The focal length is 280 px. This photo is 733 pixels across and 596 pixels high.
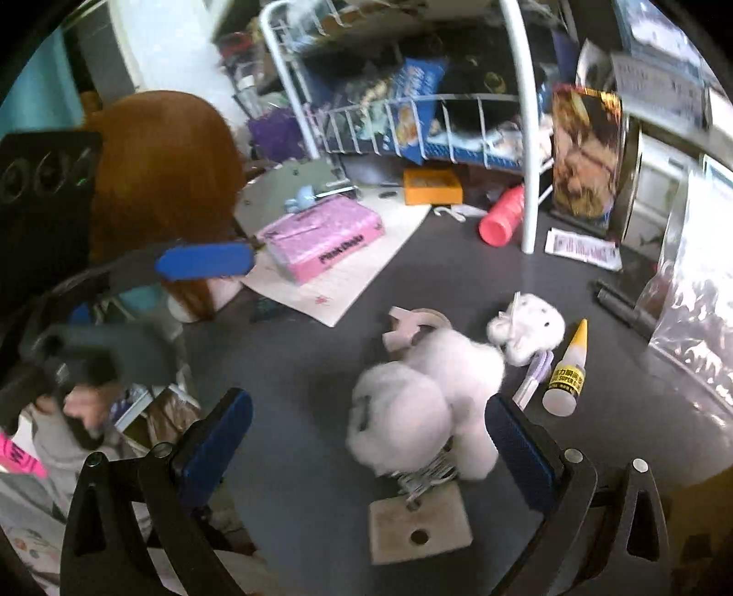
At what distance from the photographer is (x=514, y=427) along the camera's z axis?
82 mm

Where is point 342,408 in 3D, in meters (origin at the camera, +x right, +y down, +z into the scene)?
(-0.016, 0.065, 0.183)

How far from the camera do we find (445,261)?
25.5 cm

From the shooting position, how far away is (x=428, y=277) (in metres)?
0.24

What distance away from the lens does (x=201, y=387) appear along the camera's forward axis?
0.756 feet

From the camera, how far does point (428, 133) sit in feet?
0.79

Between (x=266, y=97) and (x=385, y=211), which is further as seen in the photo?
(x=266, y=97)

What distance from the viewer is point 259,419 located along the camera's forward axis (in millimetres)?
193

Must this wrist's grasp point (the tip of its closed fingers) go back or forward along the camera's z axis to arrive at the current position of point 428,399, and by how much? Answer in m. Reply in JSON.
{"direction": "back", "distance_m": 0.021}

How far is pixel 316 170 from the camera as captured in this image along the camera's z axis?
15.64 inches

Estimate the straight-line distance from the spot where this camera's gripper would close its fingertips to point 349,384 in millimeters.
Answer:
68

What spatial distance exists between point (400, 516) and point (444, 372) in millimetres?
78

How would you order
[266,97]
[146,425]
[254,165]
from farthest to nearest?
[146,425], [266,97], [254,165]

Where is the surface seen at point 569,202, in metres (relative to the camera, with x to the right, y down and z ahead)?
(0.225, -0.122, 0.234)

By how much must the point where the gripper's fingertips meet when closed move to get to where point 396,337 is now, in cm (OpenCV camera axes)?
(2.0, -2.0, 6.2)

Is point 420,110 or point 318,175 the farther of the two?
point 318,175

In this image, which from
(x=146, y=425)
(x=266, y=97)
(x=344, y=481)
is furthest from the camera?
(x=146, y=425)

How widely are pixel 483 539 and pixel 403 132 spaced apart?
35.6cm

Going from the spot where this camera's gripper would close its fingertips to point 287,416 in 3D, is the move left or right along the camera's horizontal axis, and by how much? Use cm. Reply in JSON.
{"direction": "left", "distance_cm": 5.8}

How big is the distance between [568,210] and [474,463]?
28.4 centimetres

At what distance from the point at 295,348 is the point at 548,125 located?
32.5 cm

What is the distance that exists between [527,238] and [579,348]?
12.0 centimetres

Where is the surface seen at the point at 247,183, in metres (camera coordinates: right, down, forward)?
(-0.172, -0.189, 0.356)

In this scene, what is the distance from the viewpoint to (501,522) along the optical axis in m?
0.11

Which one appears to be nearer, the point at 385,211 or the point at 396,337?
the point at 396,337

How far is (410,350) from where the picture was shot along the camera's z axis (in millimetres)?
144

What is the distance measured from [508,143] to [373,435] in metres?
0.25
